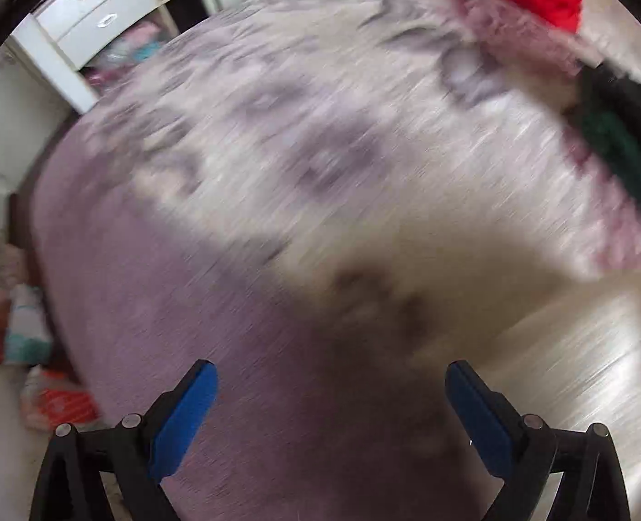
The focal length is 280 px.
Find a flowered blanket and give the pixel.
(326, 129)
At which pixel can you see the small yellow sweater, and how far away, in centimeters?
I'd need a view that shows the small yellow sweater, and this one doesn't.
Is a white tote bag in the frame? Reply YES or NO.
NO
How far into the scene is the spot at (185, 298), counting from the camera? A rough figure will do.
20 centimeters
